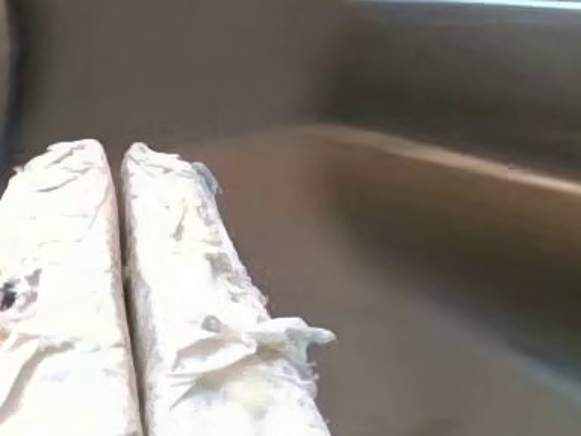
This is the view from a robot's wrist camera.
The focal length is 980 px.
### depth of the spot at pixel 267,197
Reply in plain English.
The spot at pixel 267,197 sits 0.618 m from the camera.

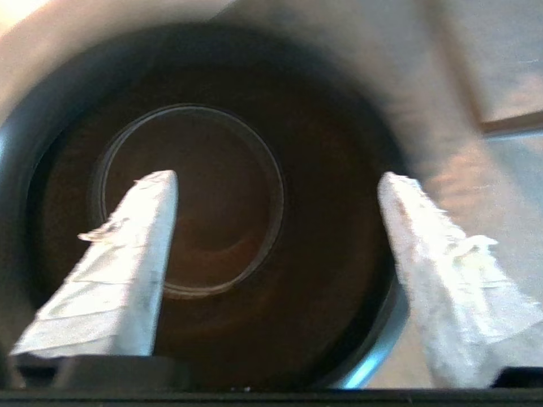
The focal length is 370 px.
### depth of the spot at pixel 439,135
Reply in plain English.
The spot at pixel 439,135 sits 0.581 m from the camera.

